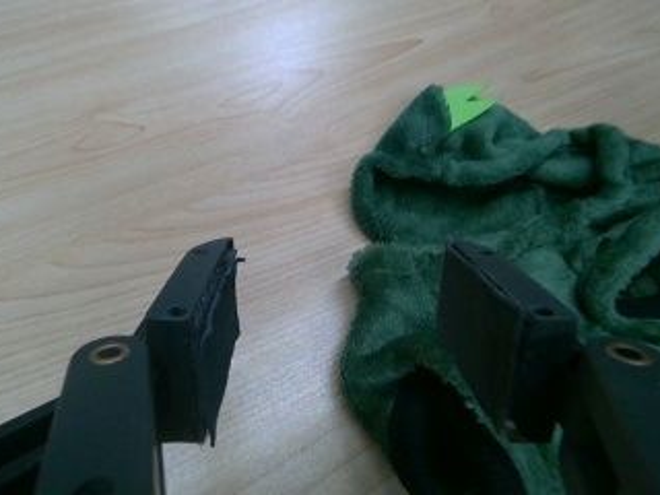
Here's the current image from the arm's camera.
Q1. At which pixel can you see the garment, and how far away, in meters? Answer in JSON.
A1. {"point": [522, 186], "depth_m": 0.209}

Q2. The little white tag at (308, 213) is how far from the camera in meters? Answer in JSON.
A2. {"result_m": null}

